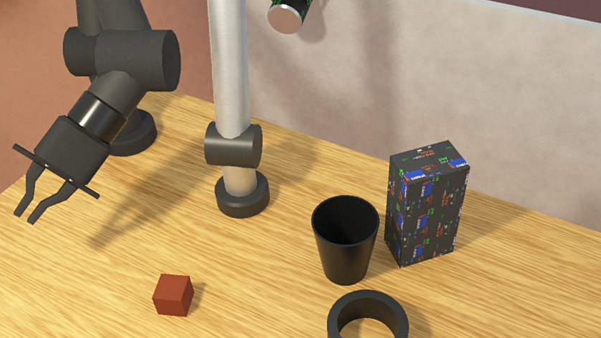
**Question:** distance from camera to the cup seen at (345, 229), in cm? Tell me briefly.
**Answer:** 84.7 centimeters, roughly.

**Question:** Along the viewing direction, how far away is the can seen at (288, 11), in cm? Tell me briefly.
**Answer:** Maybe 117.5 centimeters.

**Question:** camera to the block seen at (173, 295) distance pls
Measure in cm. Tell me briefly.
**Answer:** About 78.5 centimeters.

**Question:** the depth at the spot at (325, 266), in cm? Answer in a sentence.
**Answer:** That's 81.4 centimeters.

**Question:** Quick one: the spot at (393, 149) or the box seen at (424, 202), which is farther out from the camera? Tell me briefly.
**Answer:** Looks like the spot at (393, 149).

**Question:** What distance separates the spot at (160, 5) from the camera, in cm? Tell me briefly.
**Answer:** Looks like 278.0 centimeters.

